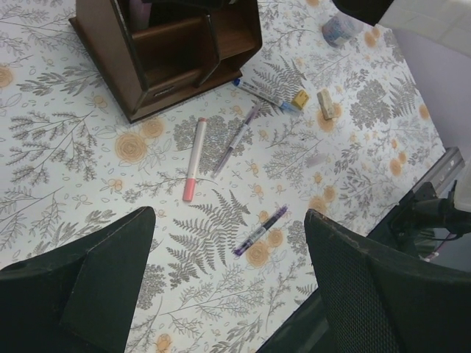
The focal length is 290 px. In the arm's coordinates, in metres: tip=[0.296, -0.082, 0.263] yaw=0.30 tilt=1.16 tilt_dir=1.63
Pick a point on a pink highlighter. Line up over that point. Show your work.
Pink highlighter: pixel (190, 185)
Going straight down, the gripper lands at: (136, 230)
Offset right in the picture: about 0.066 m
Offset up in the picture: about 0.062 m
Picture right, in the arm's axes = (cos(yaw), sin(yaw)) = (cos(0.30), sin(0.30)) = (0.955, 0.296)
Picture up, in the arm's axes = (-sin(yaw), cos(yaw)) = (-0.296, 0.955)
Move = offset right * picture right + offset up * picture up = 0.066 * (0.955, 0.296) + 0.062 * (-0.296, 0.955) = (0.045, 0.079) m
New position = tip + move = (0.296, -0.082) + (0.045, 0.079) = (0.341, -0.003) m
Distance to move = sqrt(0.045^2 + 0.079^2) = 0.091 m
Lined up before the move (within 0.02 m)? 0.091 >= 0.02, so no
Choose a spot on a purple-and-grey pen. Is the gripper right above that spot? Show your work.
Purple-and-grey pen: pixel (257, 234)
Going straight down, the gripper lands at: (136, 230)
Offset right in the picture: about 0.177 m
Offset up in the picture: about -0.001 m
Picture right, in the arm's axes = (cos(yaw), sin(yaw)) = (cos(0.30), sin(0.30)) = (0.955, 0.296)
Picture up, in the arm's axes = (-sin(yaw), cos(yaw)) = (-0.296, 0.955)
Move = offset right * picture right + offset up * picture up = 0.177 * (0.955, 0.296) + (-0.001) * (-0.296, 0.955) = (0.169, 0.051) m
New position = tip + move = (0.296, -0.082) + (0.169, 0.051) = (0.465, -0.031) m
Distance to move = sqrt(0.169^2 + 0.051^2) = 0.177 m
Lined up (within 0.02 m)? 0.177 >= 0.02, so no
